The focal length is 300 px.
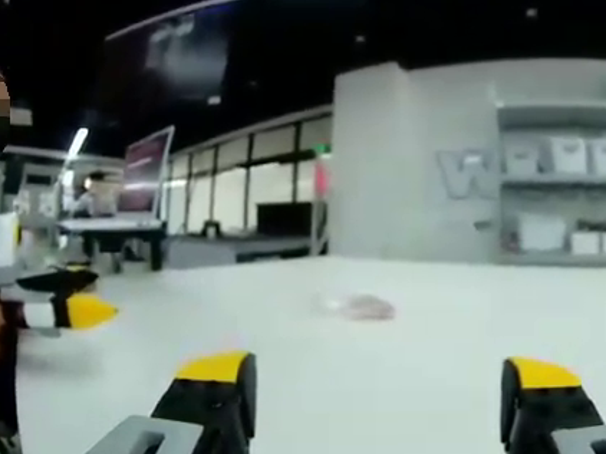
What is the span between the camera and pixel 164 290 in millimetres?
573

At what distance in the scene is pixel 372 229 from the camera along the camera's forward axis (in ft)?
9.36

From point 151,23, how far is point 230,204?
4331 millimetres

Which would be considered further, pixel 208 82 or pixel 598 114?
pixel 598 114

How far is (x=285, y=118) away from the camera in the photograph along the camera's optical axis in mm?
4324

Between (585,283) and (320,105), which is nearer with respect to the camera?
(585,283)

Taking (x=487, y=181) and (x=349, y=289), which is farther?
(x=487, y=181)

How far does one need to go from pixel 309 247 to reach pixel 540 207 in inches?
88.33

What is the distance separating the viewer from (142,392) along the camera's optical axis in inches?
7.89

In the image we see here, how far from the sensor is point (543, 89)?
1946mm

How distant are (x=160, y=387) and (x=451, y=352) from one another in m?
0.29

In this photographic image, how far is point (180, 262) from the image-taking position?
2.75m

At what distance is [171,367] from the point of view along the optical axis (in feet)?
0.84

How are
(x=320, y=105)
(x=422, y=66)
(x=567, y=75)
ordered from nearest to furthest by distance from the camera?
(x=567, y=75) < (x=422, y=66) < (x=320, y=105)

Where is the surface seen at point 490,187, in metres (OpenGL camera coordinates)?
(1.660, 0.358, -2.344)

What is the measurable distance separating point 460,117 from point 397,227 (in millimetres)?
1247

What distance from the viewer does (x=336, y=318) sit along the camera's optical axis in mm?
443

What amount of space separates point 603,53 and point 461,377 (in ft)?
11.04

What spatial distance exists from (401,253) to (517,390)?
275.6 cm

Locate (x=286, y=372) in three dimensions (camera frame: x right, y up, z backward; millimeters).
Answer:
(-21, -137, -266)

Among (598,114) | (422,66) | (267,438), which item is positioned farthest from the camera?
(422,66)

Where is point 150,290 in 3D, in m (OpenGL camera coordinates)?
(-0.319, -0.128, -0.561)

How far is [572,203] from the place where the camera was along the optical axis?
6.023 ft
